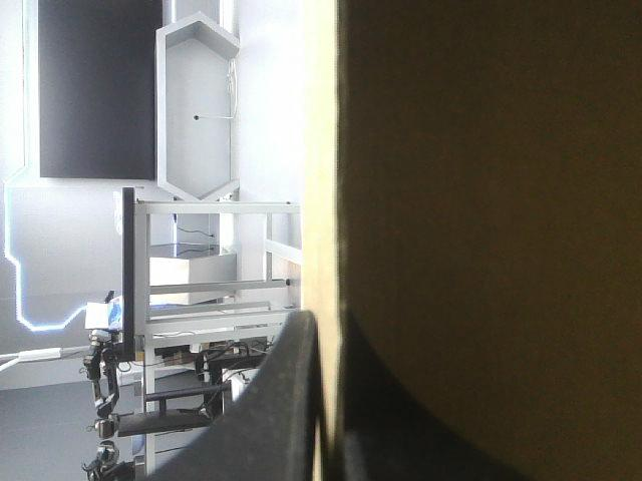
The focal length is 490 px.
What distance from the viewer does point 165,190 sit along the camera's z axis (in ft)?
16.488

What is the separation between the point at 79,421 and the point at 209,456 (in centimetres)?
468.1

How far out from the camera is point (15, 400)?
4331 mm

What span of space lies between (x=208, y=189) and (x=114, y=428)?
2.828 m

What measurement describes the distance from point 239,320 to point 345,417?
9.327ft

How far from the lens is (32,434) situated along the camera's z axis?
384.1 centimetres

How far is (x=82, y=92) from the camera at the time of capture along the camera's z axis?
4.803 metres

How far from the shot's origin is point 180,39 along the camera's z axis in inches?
207.00

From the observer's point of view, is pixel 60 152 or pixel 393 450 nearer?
pixel 393 450

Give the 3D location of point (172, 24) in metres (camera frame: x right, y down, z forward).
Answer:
(-1.491, -1.973, 5.143)

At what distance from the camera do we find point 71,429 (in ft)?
12.842

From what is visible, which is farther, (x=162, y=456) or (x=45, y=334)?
(x=45, y=334)

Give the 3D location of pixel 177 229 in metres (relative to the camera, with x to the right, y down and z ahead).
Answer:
(-1.661, 0.168, 5.897)

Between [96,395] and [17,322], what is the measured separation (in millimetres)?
2264

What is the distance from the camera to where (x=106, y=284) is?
4619mm

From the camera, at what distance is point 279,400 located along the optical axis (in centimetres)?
7.9

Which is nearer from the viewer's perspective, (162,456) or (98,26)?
(162,456)
